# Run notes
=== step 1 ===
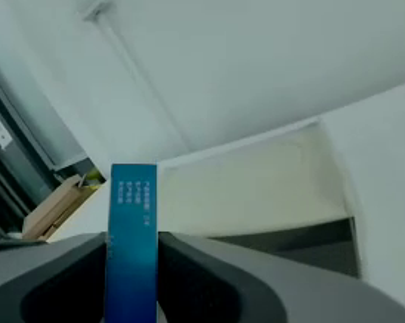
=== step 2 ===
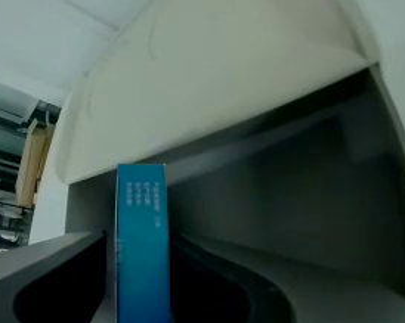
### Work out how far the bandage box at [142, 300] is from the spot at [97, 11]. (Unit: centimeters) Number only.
52

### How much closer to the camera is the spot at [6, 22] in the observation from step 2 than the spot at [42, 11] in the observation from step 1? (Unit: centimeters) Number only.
15

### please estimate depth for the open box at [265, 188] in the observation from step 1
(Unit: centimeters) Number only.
25

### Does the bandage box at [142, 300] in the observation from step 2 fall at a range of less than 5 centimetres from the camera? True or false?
false

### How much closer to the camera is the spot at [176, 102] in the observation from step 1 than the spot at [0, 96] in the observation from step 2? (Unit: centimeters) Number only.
36

